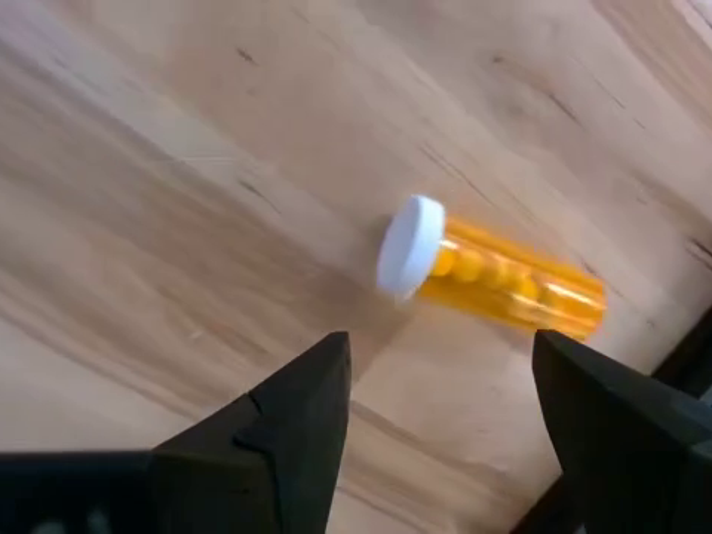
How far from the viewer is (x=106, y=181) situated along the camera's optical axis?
0.131 meters

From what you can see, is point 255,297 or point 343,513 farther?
point 343,513

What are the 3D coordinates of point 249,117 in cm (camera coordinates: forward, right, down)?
(13.0, -2.8, -3.9)

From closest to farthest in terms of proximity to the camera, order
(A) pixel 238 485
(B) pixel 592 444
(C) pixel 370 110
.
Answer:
(A) pixel 238 485, (B) pixel 592 444, (C) pixel 370 110

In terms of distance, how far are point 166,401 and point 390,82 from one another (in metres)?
0.114

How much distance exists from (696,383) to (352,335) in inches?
4.56

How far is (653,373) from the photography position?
0.165 meters

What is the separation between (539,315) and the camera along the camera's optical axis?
5.25 inches

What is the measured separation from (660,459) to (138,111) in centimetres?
13.4

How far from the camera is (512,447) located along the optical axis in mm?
168

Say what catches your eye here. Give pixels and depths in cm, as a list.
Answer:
- orange medicine bottle [505, 285]: 12.9 cm
- white cap [410, 244]: 11.7 cm

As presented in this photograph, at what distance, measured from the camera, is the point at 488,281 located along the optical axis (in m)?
0.128

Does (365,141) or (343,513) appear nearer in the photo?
(365,141)

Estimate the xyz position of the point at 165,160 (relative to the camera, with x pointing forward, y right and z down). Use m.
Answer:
(0.131, -0.050, -0.028)

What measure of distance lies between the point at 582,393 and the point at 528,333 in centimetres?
7.9

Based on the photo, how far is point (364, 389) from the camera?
0.156 meters

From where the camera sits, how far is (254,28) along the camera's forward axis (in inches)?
4.89

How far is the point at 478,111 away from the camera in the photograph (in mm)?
135
